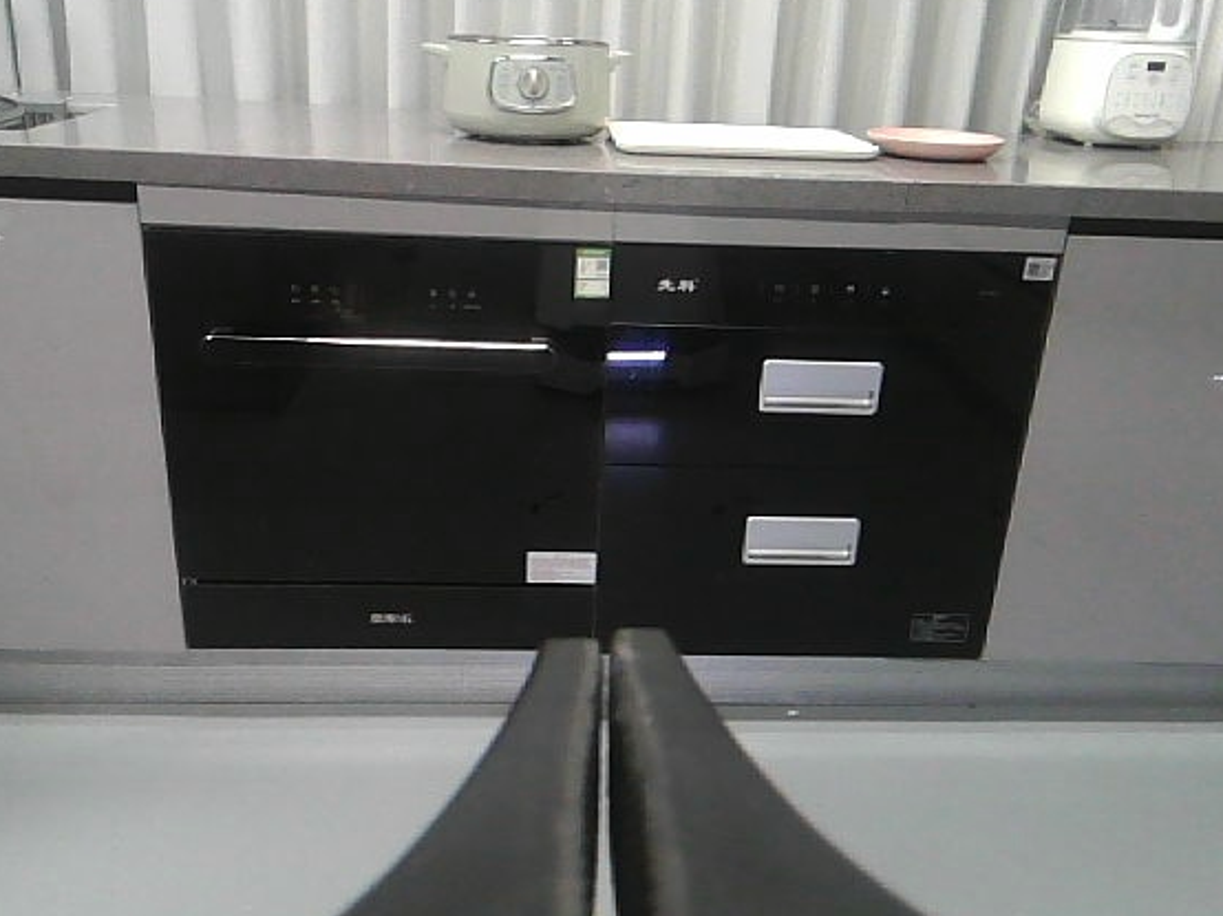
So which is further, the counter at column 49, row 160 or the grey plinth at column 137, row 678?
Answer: the grey plinth
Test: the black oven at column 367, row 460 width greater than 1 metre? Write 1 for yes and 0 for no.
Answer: 0
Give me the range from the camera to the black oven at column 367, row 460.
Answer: 1.47 metres
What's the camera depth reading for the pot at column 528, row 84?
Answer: 1.57 metres
